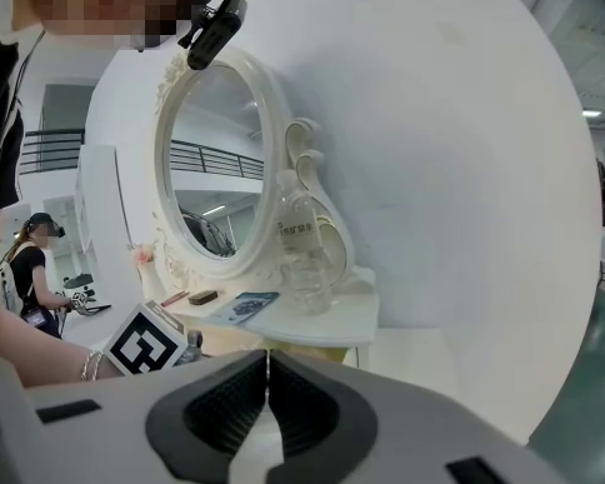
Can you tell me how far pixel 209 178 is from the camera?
508 millimetres

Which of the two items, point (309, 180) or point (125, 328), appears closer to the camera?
point (125, 328)

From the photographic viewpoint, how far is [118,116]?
0.805m

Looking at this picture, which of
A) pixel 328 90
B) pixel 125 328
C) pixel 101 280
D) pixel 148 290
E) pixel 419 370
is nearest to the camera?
pixel 125 328

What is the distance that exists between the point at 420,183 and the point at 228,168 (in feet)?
1.446

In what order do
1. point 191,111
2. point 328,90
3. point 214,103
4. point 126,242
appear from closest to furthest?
point 328,90
point 214,103
point 191,111
point 126,242

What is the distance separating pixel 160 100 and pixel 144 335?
72.2cm

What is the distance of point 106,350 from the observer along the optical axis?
0.331ft

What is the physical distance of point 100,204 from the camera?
78.6cm

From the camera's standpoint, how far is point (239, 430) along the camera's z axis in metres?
0.061

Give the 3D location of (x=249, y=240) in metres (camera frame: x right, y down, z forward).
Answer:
(-0.117, -0.004, 0.406)

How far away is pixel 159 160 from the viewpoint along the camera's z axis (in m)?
0.529

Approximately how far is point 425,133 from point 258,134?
33.0cm

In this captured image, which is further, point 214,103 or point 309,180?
point 214,103

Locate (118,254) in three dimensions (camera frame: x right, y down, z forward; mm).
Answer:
(-1160, 53, 862)

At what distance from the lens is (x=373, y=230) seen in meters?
0.348

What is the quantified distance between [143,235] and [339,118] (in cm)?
109.5

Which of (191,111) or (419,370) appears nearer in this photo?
(419,370)

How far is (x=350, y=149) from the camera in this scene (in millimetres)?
336

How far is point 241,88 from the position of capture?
0.378 meters

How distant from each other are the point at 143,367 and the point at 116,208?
1358 millimetres

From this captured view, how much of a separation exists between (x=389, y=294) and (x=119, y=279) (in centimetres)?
141.0

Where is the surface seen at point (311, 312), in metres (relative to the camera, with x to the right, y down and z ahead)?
(0.017, 0.114, 0.296)
